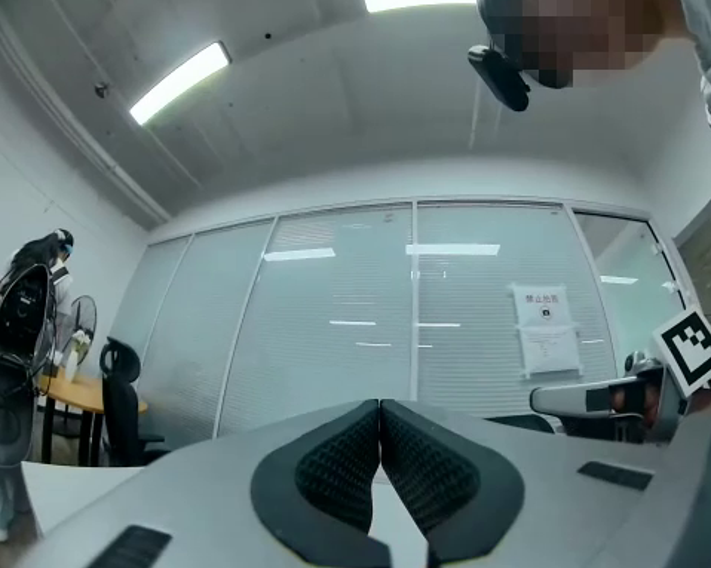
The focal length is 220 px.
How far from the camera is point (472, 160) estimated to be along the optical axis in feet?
5.83

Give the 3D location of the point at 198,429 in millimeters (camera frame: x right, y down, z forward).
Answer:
(-1123, 990, 1235)

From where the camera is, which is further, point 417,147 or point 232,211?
point 232,211

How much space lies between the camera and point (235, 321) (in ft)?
5.16

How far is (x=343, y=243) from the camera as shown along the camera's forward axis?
5.394 ft

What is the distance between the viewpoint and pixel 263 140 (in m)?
2.75

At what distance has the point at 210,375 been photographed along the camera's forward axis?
141.0cm

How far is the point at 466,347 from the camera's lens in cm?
107.3

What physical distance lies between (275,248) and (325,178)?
910 millimetres

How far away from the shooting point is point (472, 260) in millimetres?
1313

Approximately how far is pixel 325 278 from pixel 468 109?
2442 millimetres

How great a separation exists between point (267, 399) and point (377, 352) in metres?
0.72

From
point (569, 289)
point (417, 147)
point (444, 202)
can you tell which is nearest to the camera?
point (569, 289)

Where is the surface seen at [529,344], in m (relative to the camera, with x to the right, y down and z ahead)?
(0.934, 0.326, 0.979)

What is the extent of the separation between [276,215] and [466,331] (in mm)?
1855

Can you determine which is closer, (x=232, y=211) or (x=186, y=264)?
(x=186, y=264)

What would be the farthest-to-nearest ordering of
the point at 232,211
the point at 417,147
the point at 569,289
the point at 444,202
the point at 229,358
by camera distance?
the point at 232,211 > the point at 417,147 > the point at 444,202 > the point at 229,358 > the point at 569,289

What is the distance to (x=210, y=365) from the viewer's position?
4.767 ft

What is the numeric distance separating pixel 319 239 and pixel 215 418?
1.48 metres

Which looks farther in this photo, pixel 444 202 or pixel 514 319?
pixel 444 202

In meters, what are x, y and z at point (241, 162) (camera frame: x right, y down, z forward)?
(-1.767, -1.860, 3.071)

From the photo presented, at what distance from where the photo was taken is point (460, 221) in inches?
58.45

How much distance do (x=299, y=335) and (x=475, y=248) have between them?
4.188 ft
